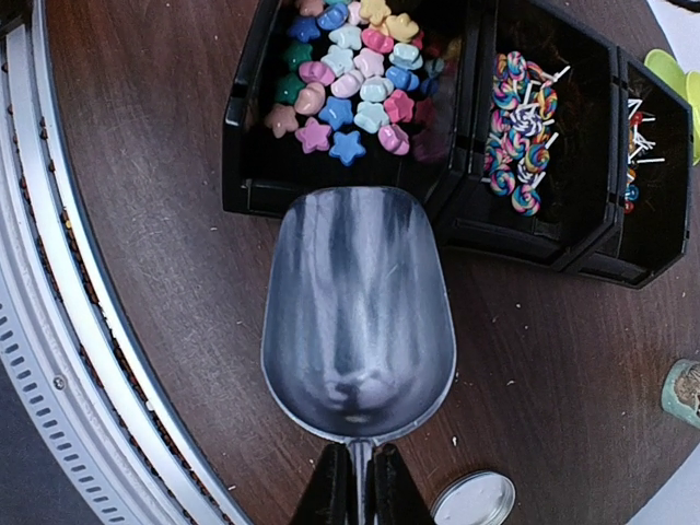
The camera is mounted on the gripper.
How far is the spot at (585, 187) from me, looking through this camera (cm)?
22.7
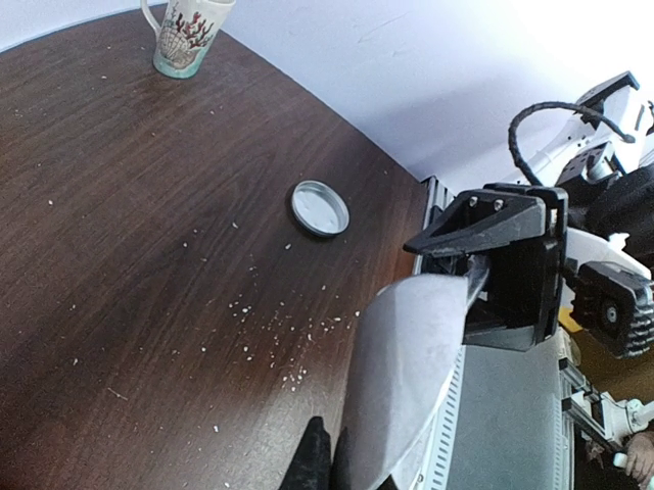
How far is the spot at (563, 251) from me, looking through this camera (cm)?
17.9
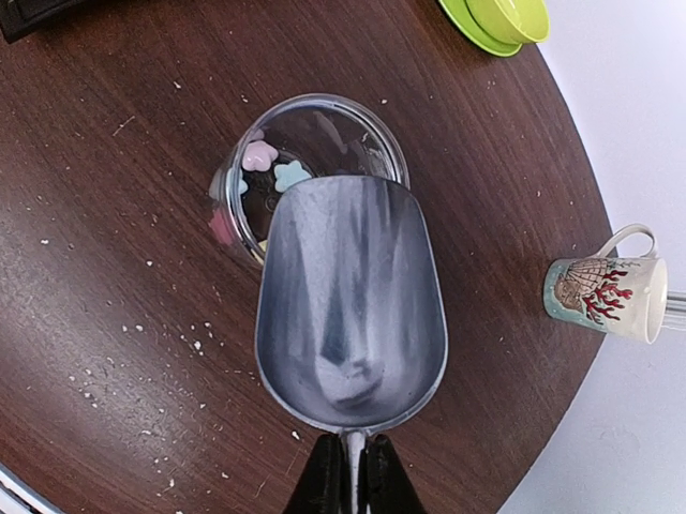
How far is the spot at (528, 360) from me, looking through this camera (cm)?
38.9
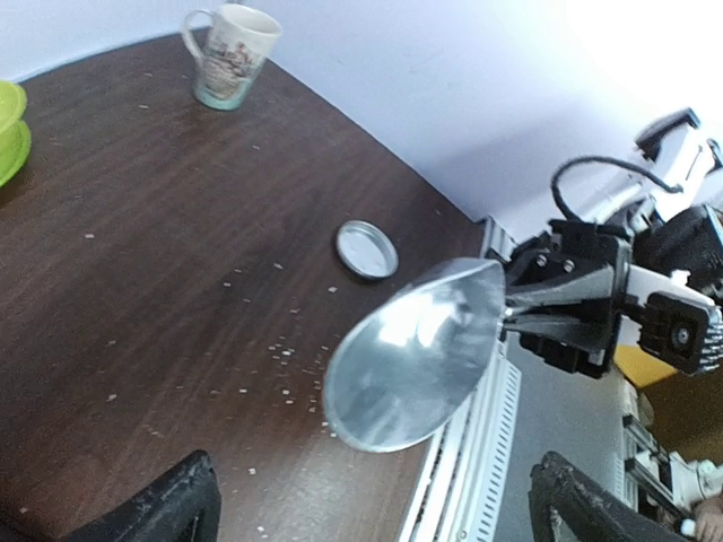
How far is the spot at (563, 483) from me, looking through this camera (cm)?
7.4
